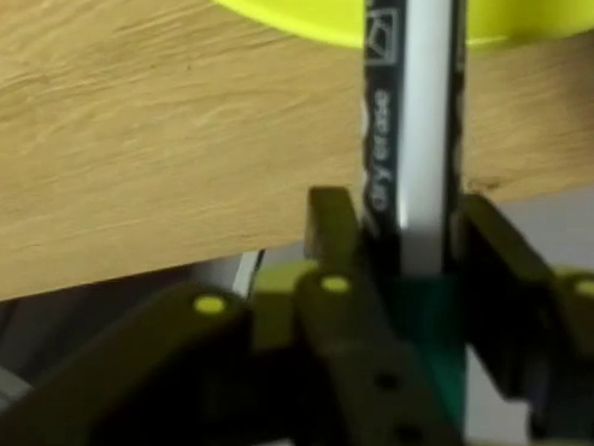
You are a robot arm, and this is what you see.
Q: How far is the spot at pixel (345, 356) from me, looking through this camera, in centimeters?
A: 10.3 centimeters
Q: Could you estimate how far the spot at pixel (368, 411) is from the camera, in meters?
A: 0.094 meters
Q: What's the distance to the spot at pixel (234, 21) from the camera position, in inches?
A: 13.1 inches
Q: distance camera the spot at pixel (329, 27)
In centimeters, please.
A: 21.5 centimeters
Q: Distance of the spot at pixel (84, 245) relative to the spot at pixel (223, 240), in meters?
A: 0.089 meters
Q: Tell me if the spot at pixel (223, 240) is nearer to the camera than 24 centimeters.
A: No
